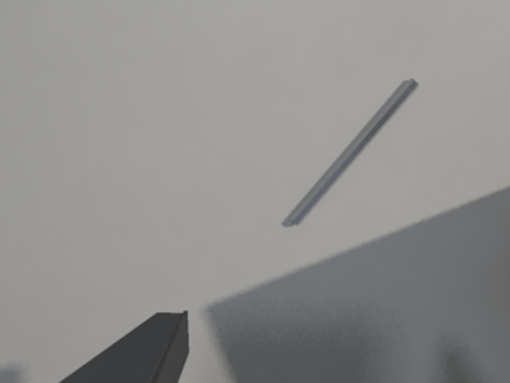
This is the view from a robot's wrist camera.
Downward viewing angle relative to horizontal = 76°
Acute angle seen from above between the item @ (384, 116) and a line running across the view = 51°
